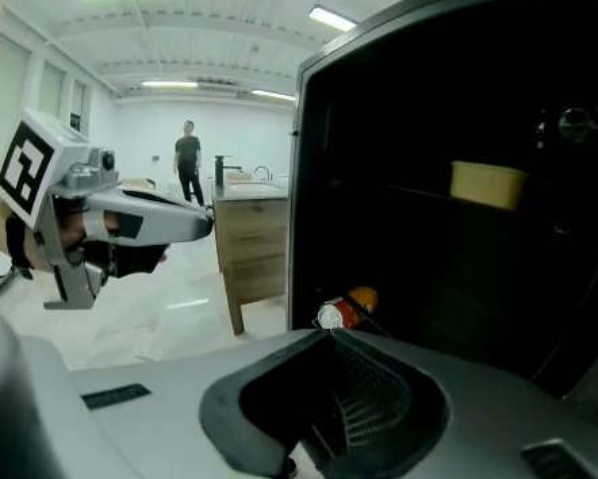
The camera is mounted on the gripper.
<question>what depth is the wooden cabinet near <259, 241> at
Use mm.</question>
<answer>Roughly 1007 mm</answer>
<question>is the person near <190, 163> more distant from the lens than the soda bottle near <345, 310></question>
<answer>Yes</answer>
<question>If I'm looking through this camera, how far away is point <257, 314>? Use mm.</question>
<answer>Roughly 1326 mm</answer>
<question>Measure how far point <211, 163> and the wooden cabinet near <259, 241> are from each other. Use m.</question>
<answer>Roughly 5.231 m</answer>
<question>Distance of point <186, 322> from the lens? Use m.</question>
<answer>Roughly 1.224 m</answer>
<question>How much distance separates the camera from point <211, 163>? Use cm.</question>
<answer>Roughly 529.7 cm</answer>
